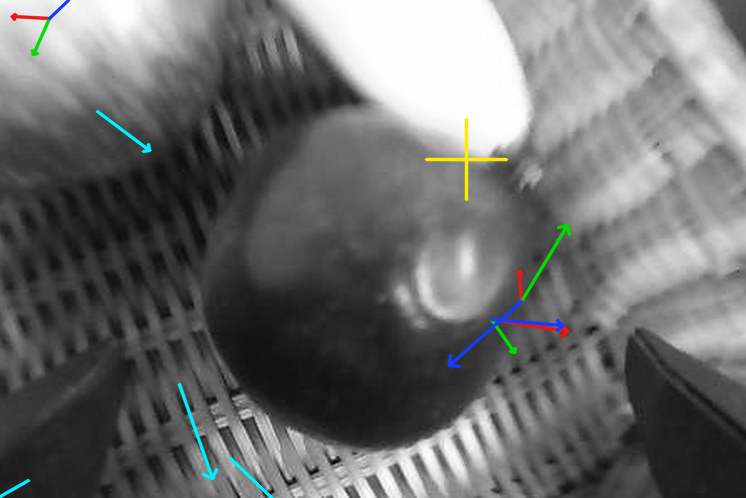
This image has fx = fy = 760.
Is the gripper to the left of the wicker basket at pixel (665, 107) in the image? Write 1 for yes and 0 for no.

1

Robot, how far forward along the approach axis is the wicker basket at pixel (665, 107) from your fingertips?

About 1.8in.

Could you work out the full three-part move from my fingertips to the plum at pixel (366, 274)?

Roughly 0.1in left, 0.5in up and 0.2in forward.

